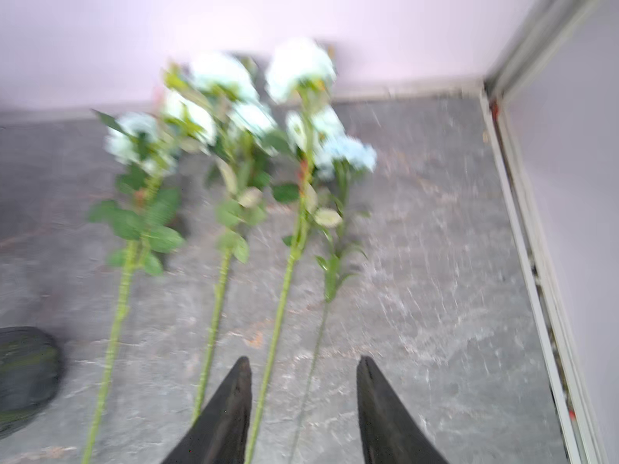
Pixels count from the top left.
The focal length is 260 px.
Would turning the camera left reduce the error in centring the leaf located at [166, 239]? -> Yes.
Would you need to add to the leaf's x-coordinate to reach the centre's x? -> Yes.
